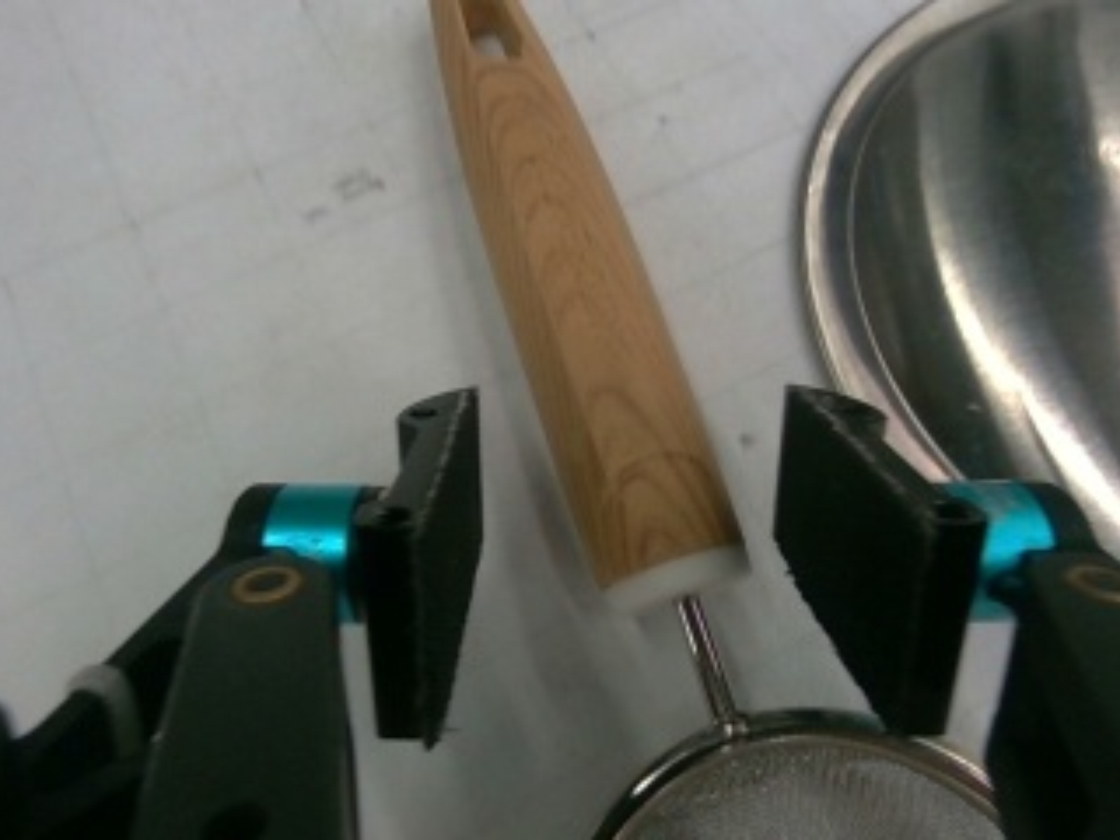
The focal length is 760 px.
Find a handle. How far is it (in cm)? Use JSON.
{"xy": [617, 407], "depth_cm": 10.2}
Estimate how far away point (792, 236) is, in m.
0.134
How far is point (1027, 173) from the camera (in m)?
0.131
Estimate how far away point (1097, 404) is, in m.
0.116
